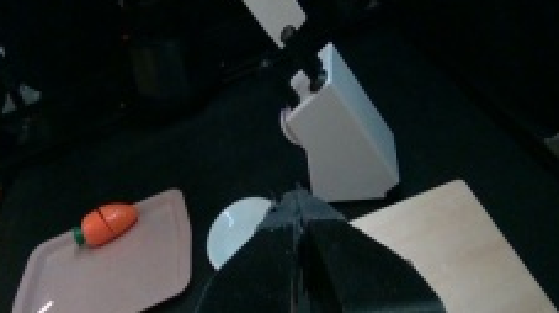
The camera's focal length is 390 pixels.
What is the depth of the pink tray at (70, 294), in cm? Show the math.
Actual span ≈ 22.6 cm
Edge pixels: (13, 311), (187, 236)
Apparent span = √((187 - 13)² + (311 - 236)²) = 189 px
Depth = focal length · actual span / apparent span = 390 · 22.6 / 189 = 46.6 cm
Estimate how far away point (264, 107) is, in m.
0.69
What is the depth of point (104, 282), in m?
0.49
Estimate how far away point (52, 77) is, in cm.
97.9
